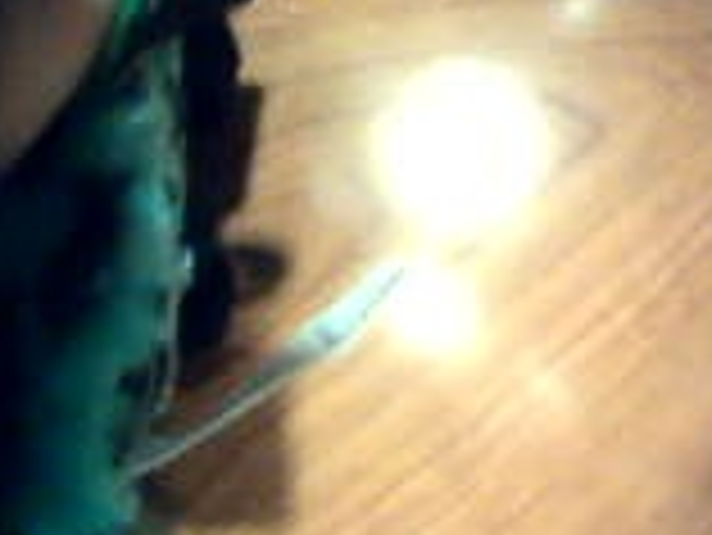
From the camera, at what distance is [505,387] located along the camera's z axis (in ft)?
0.274

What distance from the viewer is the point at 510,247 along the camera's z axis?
8.4 centimetres

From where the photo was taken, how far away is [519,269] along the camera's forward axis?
0.276 ft

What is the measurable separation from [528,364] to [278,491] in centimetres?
7.1

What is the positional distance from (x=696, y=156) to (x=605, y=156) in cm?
4.7

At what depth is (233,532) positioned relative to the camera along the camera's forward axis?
80 mm

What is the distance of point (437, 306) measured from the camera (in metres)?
0.083

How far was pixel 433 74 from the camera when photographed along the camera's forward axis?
87mm

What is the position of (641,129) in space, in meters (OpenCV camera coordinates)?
(0.085, -0.047, 0.087)

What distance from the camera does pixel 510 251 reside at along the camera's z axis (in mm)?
84

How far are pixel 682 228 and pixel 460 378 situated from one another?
3.53 inches

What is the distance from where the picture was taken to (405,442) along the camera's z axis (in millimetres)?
82

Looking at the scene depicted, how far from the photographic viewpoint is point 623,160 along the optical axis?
86 millimetres

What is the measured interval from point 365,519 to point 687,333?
0.118 m

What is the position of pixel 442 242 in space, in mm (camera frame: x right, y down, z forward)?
(20, -6, 84)

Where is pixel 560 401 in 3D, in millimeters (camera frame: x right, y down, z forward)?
(53, 36, 84)

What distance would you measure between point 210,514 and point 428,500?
59mm

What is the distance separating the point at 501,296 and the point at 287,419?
0.058 m
